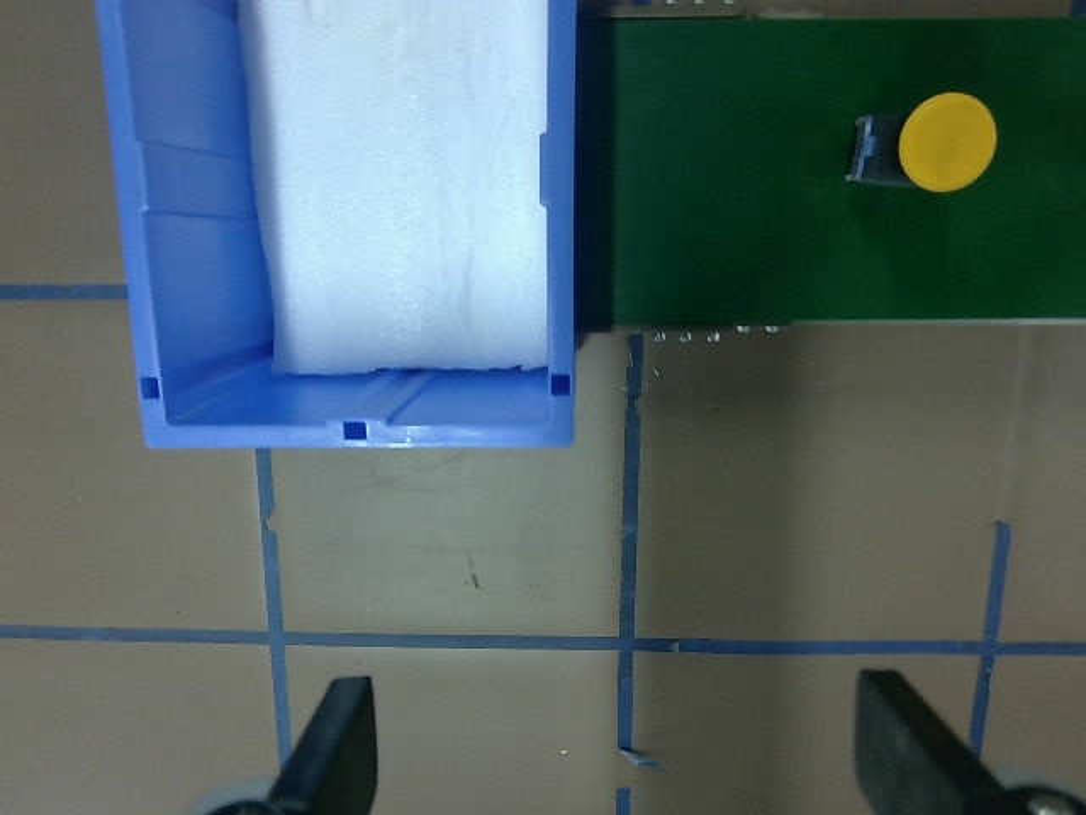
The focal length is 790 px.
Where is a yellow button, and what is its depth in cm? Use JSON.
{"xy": [947, 136], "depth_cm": 33.2}
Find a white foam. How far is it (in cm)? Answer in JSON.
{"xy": [397, 111], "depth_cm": 44.0}
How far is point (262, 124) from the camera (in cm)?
44.5
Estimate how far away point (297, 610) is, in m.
0.548
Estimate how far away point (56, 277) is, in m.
0.501
